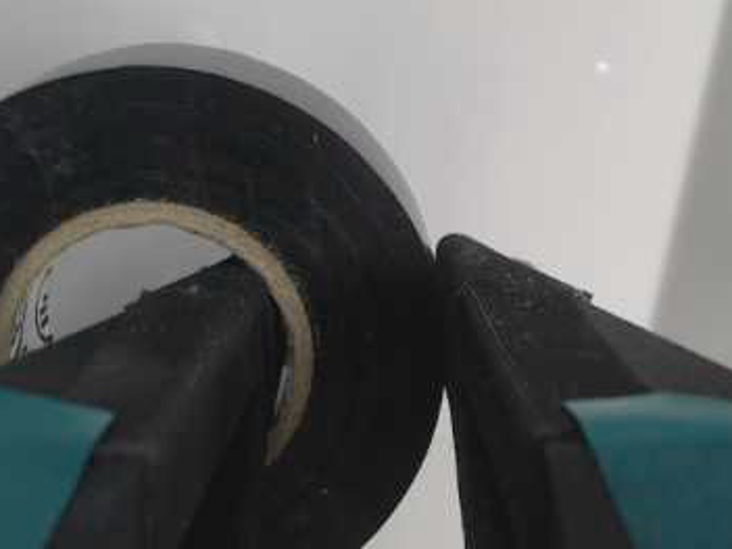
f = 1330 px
nearer of the spot at pixel x=572, y=268 and the spot at pixel x=180, y=320 ... the spot at pixel x=180, y=320
true distance the spot at pixel x=503, y=362 to the spot at pixel x=151, y=309 ... 3.7 centimeters
the spot at pixel x=570, y=243 depth from viewpoint ... 19.2 centimeters
the spot at pixel x=503, y=362 camera depth ... 11.9 centimeters
real distance the spot at pixel x=180, y=320 to the spot at pixel x=572, y=268 ... 7.8 centimeters
d(the spot at pixel x=461, y=105, the spot at pixel x=714, y=67) ... 3.6 centimeters
